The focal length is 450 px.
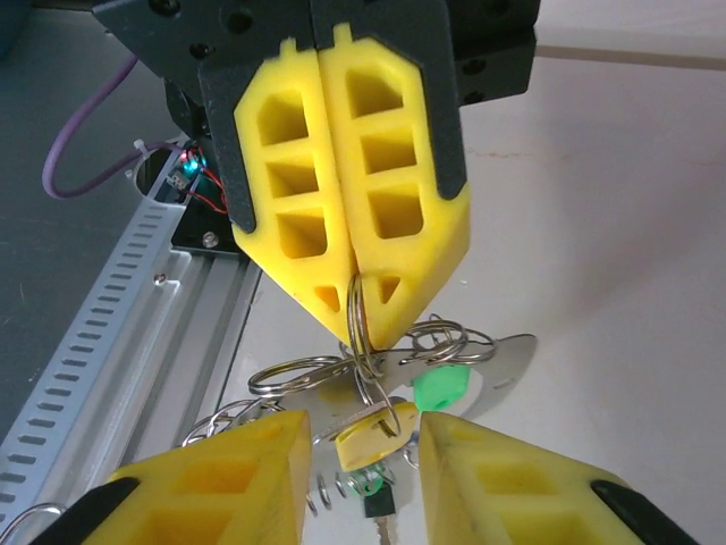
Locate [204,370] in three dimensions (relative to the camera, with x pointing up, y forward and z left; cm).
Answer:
(-7.0, 31.5, 11.1)

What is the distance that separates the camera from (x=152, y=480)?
63mm

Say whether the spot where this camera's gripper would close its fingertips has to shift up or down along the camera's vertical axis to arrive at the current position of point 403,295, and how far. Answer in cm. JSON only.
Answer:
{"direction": "up", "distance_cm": 2.9}

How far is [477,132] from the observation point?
0.468m

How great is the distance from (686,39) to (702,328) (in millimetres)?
441

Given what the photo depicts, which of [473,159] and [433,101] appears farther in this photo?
[473,159]

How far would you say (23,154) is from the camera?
0.444 meters

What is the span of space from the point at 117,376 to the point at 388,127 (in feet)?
0.997

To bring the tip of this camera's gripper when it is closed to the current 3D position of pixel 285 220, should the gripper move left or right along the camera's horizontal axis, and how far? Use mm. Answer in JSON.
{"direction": "left", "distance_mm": 17}

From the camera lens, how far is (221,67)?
0.093 meters

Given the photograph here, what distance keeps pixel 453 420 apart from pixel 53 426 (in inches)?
12.22

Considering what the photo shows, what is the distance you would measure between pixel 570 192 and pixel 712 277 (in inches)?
5.27

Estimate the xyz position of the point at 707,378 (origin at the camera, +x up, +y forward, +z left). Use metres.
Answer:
(-0.075, 0.312, -0.245)

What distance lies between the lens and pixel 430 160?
0.086 metres

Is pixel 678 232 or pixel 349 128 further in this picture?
pixel 678 232

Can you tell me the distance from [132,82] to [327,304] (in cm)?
54.6

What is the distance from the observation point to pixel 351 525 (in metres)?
0.259

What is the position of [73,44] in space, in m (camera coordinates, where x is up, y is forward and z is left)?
(0.291, 0.565, 0.368)

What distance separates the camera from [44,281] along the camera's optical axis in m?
0.358

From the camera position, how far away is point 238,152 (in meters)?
0.093

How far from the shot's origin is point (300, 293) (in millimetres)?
95

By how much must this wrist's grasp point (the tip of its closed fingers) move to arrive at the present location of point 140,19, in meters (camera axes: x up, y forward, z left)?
(0.090, 0.004, 0.051)

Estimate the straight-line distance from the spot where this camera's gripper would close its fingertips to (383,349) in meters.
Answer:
0.018

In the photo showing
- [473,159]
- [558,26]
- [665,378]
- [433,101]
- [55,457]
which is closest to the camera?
[433,101]

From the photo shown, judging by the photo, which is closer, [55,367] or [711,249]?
[55,367]

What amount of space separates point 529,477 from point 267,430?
4.5cm

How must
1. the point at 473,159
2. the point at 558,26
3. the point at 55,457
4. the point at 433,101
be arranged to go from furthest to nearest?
1. the point at 558,26
2. the point at 473,159
3. the point at 55,457
4. the point at 433,101
